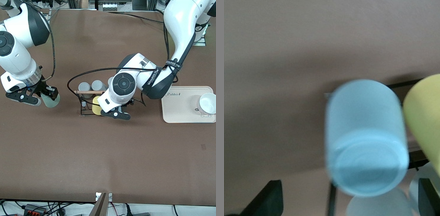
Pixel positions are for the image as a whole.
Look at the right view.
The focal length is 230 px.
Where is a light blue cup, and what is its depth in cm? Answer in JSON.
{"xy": [364, 141], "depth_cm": 17.1}
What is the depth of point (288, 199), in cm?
35.2
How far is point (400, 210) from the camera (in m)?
0.23
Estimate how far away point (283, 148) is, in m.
0.33
